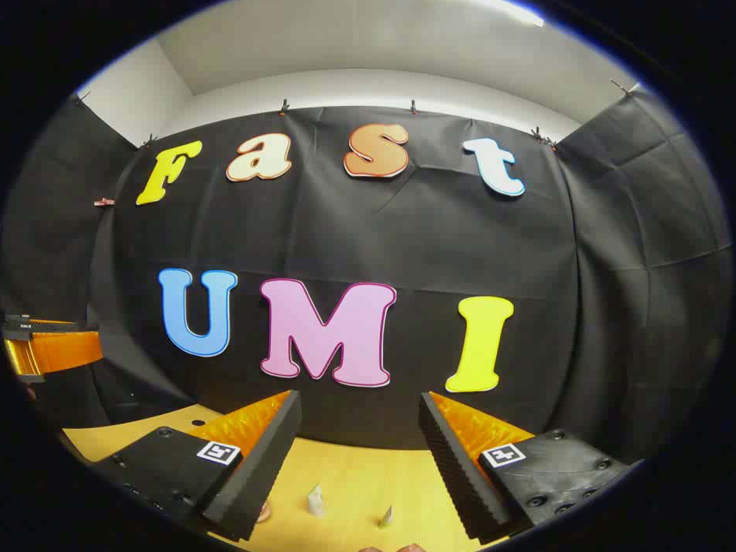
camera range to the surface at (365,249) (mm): 640
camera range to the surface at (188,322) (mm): 635
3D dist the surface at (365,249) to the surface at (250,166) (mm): 532
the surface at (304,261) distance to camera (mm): 643
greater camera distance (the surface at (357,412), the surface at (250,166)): surface at (250,166)
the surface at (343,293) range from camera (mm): 626
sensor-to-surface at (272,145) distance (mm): 717
